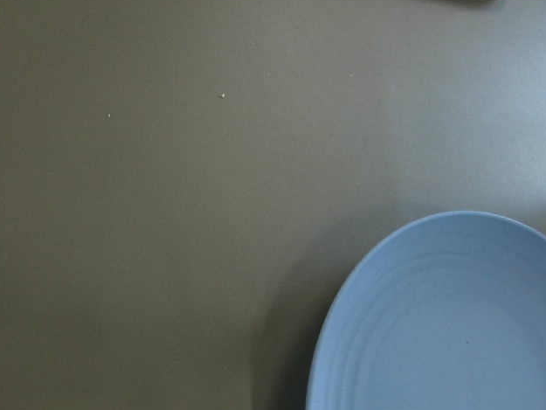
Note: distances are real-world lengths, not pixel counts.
Could you work out the distance between the spot at pixel (72, 324) and the spot at pixel (327, 374)? No need to be exact.
=> 12cm.
Depth of the spot at pixel (133, 209) from the viewer? No need to be exact.
=> 21cm.
Which one is less deep in the scene, the spot at pixel (505, 292) or the spot at pixel (72, 324)?
=> The spot at pixel (72, 324).
Can you tell me whether the spot at pixel (327, 374) or the spot at pixel (442, 179) is closer to the camera?
=> The spot at pixel (327, 374).
How far is the spot at pixel (152, 302) from where the picture was taken? No need to be exact.
=> 20cm.
Tell me the distance between the spot at pixel (371, 139) and the spot at pixel (152, 302). No need to be exact.
=> 17cm.
Find the depth of the spot at pixel (371, 139). No need to be exact.
=> 27cm.
